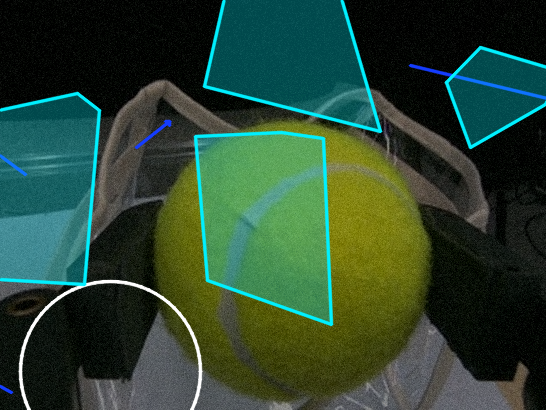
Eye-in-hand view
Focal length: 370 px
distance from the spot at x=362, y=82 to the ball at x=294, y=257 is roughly 1537 millimeters
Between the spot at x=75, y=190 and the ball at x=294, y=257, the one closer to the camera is the ball at x=294, y=257.
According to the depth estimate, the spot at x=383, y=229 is 59 millimeters from the camera.
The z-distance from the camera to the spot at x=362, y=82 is 1470 millimeters.
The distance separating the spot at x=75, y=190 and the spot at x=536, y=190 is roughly 1775 millimeters.
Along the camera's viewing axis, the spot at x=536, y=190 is 1597 millimeters out.
